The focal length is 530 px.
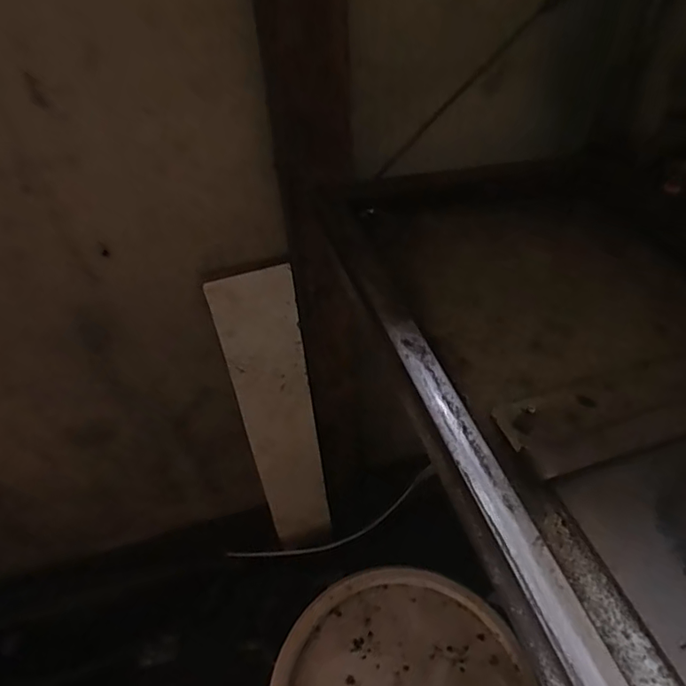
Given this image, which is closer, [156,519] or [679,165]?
[679,165]

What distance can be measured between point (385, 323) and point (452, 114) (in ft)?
0.97

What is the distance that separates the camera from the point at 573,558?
226mm

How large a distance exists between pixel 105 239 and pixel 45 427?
0.25 m

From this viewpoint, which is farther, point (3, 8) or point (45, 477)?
point (45, 477)

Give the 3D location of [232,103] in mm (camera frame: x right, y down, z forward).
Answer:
(-87, -189, 420)

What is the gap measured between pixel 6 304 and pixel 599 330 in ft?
1.57

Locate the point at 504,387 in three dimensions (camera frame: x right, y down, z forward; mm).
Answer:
(85, 24, 282)

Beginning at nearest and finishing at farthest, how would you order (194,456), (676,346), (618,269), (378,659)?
(676,346)
(618,269)
(378,659)
(194,456)

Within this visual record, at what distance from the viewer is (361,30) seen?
0.40m

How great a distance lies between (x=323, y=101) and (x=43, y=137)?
20.4 centimetres

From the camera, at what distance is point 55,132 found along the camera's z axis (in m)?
0.39

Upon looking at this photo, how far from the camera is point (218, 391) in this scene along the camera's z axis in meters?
0.65

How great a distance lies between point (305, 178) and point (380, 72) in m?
0.10

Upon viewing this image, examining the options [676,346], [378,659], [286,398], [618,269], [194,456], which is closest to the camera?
[676,346]

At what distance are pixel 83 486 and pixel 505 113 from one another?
2.146 feet

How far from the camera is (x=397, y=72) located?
432 millimetres

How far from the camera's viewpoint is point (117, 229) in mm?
454

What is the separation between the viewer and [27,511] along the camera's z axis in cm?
68.4

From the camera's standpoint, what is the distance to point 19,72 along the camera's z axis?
35.5 centimetres

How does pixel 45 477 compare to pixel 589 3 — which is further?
pixel 45 477

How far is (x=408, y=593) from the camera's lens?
58.3cm

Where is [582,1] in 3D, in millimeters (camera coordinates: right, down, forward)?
(196, -279, 437)
